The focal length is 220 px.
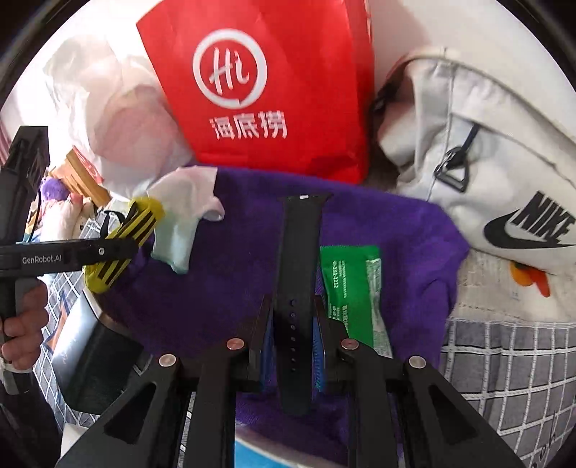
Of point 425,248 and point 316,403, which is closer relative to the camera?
point 316,403

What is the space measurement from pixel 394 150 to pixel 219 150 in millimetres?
197

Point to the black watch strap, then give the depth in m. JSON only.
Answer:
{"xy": [297, 274], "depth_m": 0.102}

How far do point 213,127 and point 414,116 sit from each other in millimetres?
210

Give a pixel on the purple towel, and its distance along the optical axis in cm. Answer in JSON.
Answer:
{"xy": [234, 288], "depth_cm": 19.2}

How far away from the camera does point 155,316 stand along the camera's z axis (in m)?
0.18

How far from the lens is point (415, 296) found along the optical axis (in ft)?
0.48

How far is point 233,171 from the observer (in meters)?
0.25

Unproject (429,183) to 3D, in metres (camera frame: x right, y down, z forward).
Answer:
(0.122, -0.055, 0.166)

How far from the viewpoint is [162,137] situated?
0.25 metres

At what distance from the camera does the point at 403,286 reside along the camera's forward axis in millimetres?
160

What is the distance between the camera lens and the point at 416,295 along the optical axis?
5.73 inches

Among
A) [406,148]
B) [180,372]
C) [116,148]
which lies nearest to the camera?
[180,372]

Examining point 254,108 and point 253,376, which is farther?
point 254,108

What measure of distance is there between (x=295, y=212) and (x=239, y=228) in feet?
0.45

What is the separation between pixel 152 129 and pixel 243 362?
0.32 meters

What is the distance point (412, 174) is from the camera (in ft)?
0.60

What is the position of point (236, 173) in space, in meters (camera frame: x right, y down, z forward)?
(-0.066, -0.084, 0.247)

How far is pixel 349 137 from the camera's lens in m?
0.17
